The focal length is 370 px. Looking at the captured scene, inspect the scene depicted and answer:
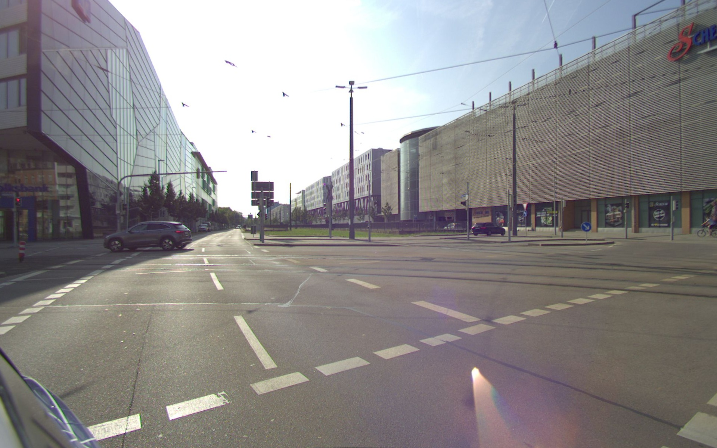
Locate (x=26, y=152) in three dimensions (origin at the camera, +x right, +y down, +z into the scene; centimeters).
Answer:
(-3088, -641, 3520)

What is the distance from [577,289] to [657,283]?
225cm

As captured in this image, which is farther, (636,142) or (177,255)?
(636,142)

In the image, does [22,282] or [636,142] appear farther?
[636,142]

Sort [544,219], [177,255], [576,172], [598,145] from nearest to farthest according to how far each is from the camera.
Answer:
1. [177,255]
2. [598,145]
3. [576,172]
4. [544,219]

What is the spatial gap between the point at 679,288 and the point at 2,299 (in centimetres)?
1335

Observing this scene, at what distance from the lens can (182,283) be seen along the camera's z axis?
9.11m

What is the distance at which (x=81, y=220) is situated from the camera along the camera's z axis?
40085 mm

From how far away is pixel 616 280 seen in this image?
8424 millimetres

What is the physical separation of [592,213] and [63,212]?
63115 millimetres

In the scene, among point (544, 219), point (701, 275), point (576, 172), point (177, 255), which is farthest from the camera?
point (544, 219)

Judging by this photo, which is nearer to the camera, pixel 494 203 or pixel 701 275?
pixel 701 275

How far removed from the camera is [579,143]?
51.0 metres

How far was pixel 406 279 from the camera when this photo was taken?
9025 millimetres

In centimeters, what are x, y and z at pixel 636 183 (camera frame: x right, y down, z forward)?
(3305, -450, 4347)

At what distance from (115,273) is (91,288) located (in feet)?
8.97

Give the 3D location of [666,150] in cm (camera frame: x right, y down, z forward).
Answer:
(3412, -763, 4060)

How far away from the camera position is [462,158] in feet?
260

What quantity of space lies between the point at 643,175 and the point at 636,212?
434 cm

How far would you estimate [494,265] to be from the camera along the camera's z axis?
11990 mm

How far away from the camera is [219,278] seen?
9723 mm

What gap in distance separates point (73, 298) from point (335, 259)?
9.03 metres

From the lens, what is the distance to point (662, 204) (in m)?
41.3
